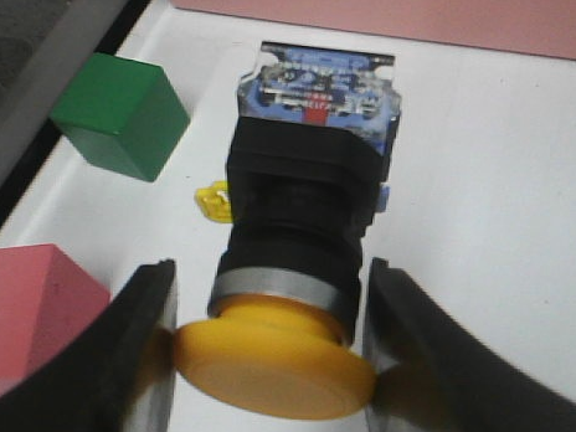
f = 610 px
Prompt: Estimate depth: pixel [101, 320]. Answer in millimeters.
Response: 93 millimeters

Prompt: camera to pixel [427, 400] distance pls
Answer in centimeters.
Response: 7.8 centimeters

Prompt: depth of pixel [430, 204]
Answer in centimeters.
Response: 30.0 centimeters

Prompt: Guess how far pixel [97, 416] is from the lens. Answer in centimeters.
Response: 6.8 centimeters

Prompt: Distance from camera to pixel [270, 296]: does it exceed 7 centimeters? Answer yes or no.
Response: Yes

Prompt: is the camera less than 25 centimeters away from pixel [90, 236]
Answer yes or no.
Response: No

